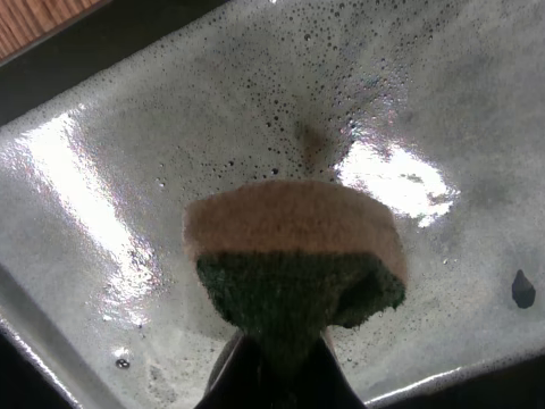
- point 84,343 vs point 370,49 farther: point 84,343
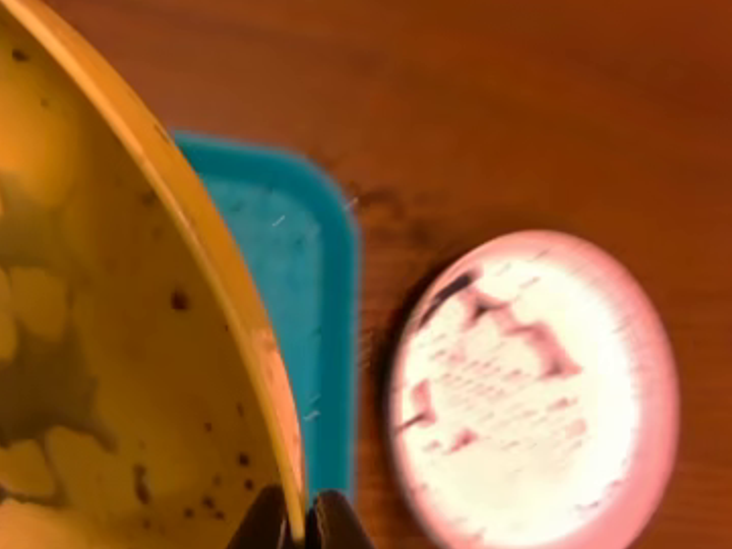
- point 98,9 vs point 505,484 farther: point 505,484
